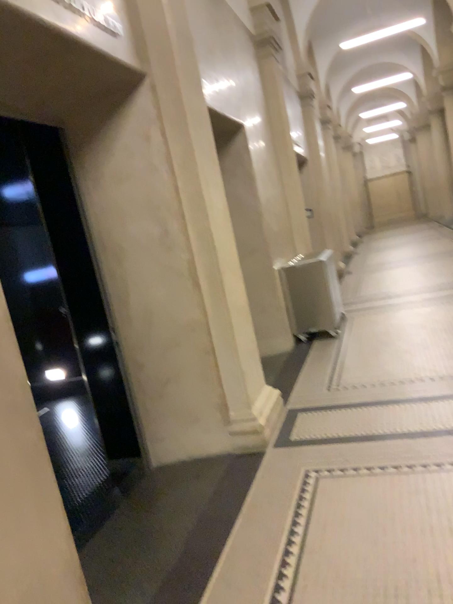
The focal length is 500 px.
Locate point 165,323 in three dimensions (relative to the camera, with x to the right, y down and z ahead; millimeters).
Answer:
(-434, 201, 3605)

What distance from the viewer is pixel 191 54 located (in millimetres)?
3738

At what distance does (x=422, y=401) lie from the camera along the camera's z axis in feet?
12.8

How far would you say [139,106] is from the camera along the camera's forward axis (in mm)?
3406

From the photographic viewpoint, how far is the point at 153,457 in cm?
376

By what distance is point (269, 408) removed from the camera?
3.90 meters

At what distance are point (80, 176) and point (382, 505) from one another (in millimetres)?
2789

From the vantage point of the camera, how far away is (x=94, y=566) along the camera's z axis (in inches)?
105

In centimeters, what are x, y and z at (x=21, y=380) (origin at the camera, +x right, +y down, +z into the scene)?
(-74, 31, 181)

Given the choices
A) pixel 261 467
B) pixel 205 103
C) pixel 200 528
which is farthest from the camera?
pixel 205 103

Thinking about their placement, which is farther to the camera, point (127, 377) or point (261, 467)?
point (127, 377)

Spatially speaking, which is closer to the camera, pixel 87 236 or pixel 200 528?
pixel 200 528

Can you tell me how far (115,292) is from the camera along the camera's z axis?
11.8 feet

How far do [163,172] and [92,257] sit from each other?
30.6 inches

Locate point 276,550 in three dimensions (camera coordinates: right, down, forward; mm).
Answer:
(253, 1271, 2500)

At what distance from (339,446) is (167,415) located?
49.4 inches

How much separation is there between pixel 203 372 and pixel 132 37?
230 cm

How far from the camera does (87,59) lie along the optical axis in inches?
109

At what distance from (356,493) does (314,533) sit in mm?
404

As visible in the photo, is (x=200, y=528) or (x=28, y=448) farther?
(x=200, y=528)

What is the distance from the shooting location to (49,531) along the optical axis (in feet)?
5.96

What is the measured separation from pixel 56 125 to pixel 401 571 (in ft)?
10.3

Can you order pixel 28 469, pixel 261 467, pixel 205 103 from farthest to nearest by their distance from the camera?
1. pixel 205 103
2. pixel 261 467
3. pixel 28 469
